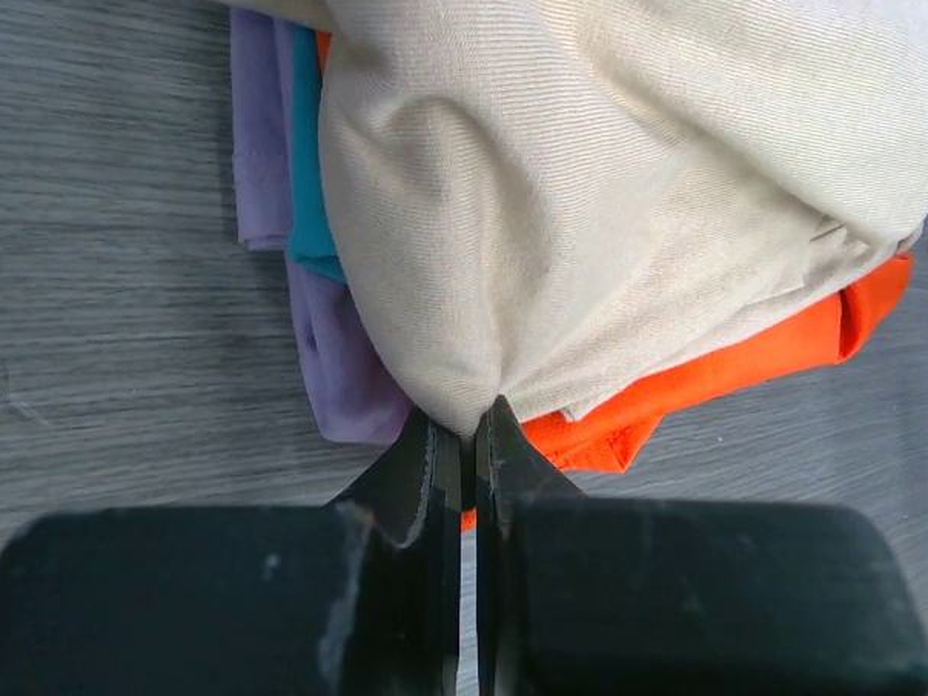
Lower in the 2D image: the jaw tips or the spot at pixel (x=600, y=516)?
the spot at pixel (x=600, y=516)
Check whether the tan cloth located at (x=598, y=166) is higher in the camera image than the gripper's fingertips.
yes
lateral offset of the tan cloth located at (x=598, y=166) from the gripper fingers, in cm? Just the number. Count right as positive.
2.7
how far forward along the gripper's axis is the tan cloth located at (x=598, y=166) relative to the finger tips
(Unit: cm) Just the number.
1.9
